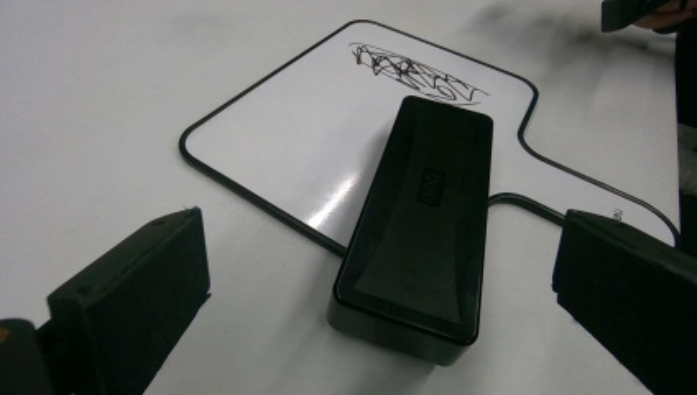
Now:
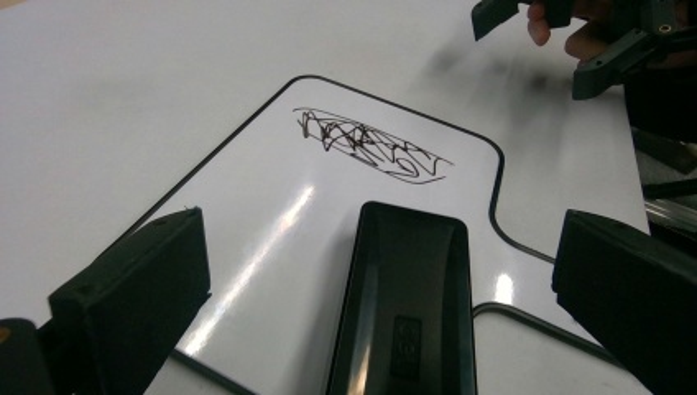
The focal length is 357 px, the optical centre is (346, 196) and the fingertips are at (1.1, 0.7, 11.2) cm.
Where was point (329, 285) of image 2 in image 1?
[368, 168]
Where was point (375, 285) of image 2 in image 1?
[408, 148]
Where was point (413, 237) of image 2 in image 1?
[444, 123]
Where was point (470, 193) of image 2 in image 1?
[502, 116]
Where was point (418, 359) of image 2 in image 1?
[440, 195]
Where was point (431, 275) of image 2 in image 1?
[457, 148]
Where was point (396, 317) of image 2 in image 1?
[424, 168]
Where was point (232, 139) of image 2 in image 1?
[293, 62]
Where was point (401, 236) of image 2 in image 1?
[434, 120]
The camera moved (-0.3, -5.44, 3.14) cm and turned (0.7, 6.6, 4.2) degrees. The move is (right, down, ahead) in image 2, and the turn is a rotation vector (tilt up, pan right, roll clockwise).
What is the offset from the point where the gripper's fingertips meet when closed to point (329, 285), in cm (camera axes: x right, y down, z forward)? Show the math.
Match in image 1: (368, 168)
Lens distortion: small
With the camera's turn undone = (368, 168) rotated by (-0.7, -6.6, -4.2) degrees = (325, 172)
Disparity in y = 172 - 285 = -113 px
Pixels from centre = 172 - 196 = -24 px
Depth = (focal length × move down - pixels from centre × move ahead) / disparity = (357 × (-5.44) - (-24) × 3.14) / (-113) = (-1942.08 - (-75.36)) / (-113) = -1866.72 / (-113) = 16.5 cm
Right of the camera = (x - centre x) × depth / focal length = (329 - 346) × 16.5 / 357 = -0.8 cm
Down from the camera = (y - centre y) × depth / focal length = (285 - 196) × 16.5 / 357 = 4.1 cm
Offset = (right, down, depth) - fingertips = (-0.8, 4.1, 16.5) - (1.1, 0.7, 11.2) = (-1.9, 3.4, 5.3) cm
Between the fingers? no
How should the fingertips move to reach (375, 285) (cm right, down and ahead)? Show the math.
Match in image 1: (408, 148)
Lens distortion: small
With the camera's turn undone = (408, 148) rotated by (-0.7, -6.6, -4.2) degrees = (363, 150)
Disparity in y = 150 - 285 = -135 px
Pixels from centre = 150 - 196 = -46 px
Depth = (focal length × move down - pixels from centre × move ahead) / disparity = (357 × (-5.44) - (-46) × 3.14) / (-135) = (-1942.08 - (-144.44)) / (-135) = -1797.64 / (-135) = 13.3 cm
Right of the camera = (x - centre x) × depth / focal length = (375 - 346) × 13.3 / 357 = 1.1 cm
Down from the camera = (y - centre y) × depth / focal length = (285 - 196) × 13.3 / 357 = 3.3 cm
Offset = (right, down, depth) - fingertips = (1.1, 3.3, 13.3) - (1.1, 0.7, 11.2) = (0.0, 2.6, 2.1) cm
Between the fingers? no
